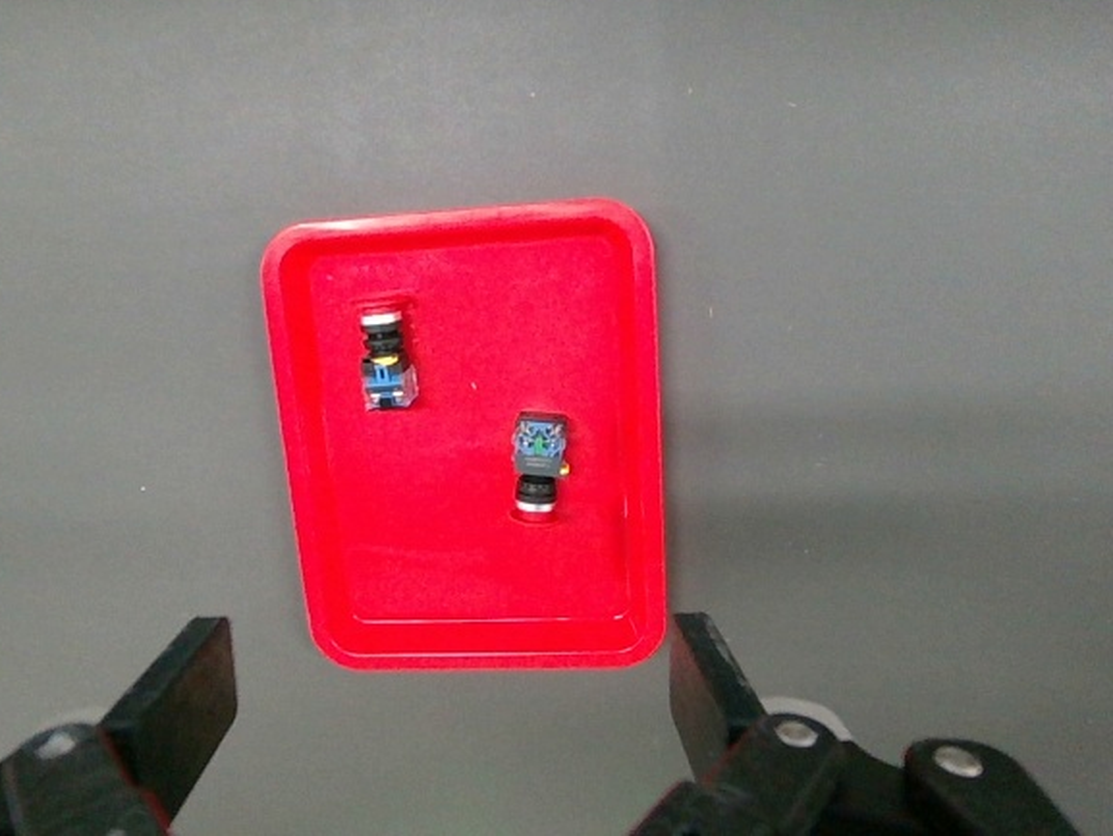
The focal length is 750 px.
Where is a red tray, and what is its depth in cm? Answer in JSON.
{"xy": [523, 300], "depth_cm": 52.0}
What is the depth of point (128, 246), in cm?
54.2
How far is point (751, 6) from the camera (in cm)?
46.9
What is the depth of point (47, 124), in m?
0.530
